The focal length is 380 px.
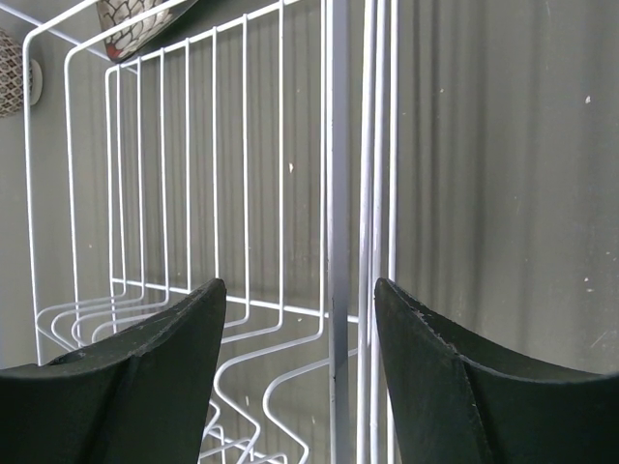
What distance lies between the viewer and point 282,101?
26.3 centimetres

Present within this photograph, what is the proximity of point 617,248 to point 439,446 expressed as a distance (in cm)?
15.0

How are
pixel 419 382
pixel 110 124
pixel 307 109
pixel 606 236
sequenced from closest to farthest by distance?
pixel 419 382, pixel 606 236, pixel 307 109, pixel 110 124

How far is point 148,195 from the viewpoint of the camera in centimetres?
34.9

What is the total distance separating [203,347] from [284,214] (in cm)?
16.2

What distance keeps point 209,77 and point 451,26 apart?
184mm

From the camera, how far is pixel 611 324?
0.173m

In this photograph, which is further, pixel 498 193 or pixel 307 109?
pixel 307 109

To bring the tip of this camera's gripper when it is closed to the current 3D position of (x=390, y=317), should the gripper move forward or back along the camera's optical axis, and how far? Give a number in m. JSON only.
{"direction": "back", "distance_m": 0.027}

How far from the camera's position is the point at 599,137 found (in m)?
0.171

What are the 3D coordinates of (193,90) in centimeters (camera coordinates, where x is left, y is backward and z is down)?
(9.5, -30.8, -11.8)

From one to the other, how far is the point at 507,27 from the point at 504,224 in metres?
0.099

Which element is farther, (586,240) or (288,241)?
(288,241)

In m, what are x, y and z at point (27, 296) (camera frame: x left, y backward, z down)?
(0.381, -0.506, 0.083)

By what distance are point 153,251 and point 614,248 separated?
1.105 ft

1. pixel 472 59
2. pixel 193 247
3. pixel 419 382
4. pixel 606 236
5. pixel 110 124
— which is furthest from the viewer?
pixel 110 124

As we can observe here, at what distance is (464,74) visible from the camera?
0.200 metres

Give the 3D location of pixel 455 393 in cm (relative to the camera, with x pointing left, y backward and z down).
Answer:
(-2.7, -7.0, 3.0)

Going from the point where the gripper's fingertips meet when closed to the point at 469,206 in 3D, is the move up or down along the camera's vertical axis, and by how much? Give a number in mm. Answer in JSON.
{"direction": "up", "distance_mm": 36}

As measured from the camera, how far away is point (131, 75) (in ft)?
1.153

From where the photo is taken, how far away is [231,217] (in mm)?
295

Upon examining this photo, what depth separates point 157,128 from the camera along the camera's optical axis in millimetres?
337

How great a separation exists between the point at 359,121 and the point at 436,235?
0.083 metres

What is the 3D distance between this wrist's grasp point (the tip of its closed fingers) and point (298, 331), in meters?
0.129

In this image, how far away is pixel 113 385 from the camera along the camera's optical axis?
6.2 centimetres

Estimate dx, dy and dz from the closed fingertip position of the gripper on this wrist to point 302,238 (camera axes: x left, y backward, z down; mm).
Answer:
(1, -112, -18)

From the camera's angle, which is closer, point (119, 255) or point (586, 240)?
point (586, 240)
